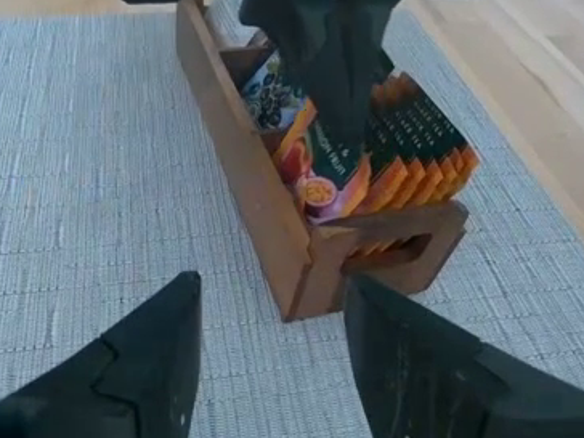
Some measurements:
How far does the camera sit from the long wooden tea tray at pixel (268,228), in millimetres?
250 mm
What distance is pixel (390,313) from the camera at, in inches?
3.5 in
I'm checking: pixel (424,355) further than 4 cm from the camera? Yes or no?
Yes
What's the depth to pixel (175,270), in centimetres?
26.0 cm
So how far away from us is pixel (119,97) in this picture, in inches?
13.5 in
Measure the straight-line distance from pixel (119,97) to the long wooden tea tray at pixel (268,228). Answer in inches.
6.5 in
